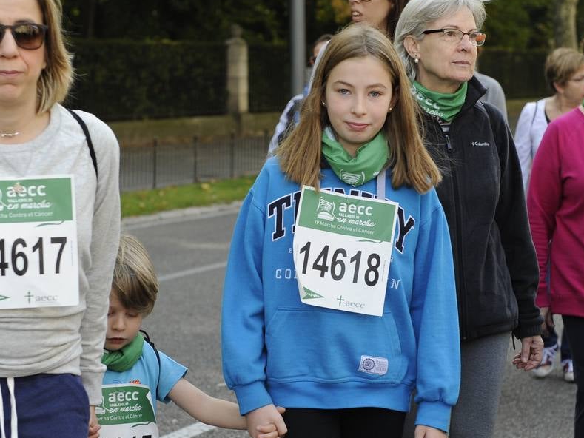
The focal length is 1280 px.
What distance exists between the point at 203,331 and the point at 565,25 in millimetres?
20955

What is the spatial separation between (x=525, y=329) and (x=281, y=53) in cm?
2747

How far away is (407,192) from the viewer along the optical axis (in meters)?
3.53

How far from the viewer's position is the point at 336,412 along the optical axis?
340cm

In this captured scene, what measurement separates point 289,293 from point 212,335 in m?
5.41

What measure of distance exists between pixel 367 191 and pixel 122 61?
24.3 m

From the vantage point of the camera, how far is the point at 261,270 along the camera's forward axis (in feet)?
11.4

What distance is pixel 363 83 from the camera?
3501mm

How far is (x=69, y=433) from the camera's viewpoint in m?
2.98

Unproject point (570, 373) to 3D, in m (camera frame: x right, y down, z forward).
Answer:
(1.69, 0.94, 7.78)

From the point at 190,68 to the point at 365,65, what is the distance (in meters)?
25.9

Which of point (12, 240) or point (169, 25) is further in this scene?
point (169, 25)

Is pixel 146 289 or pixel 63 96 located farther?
pixel 146 289

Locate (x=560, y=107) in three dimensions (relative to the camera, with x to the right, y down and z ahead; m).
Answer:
(1.65, -0.69, 7.84)

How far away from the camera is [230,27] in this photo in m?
32.1

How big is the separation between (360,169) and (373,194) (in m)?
0.09

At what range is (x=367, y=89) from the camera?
3.50 m

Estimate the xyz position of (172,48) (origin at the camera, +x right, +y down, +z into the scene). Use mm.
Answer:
(-2670, -3823, 28576)

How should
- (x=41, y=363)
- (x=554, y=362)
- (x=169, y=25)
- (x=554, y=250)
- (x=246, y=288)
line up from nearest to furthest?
(x=41, y=363), (x=246, y=288), (x=554, y=250), (x=554, y=362), (x=169, y=25)

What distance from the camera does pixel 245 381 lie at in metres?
3.36

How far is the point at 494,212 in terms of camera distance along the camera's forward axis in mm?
4083

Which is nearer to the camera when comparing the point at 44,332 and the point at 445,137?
the point at 44,332

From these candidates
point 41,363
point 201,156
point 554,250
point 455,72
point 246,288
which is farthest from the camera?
point 201,156
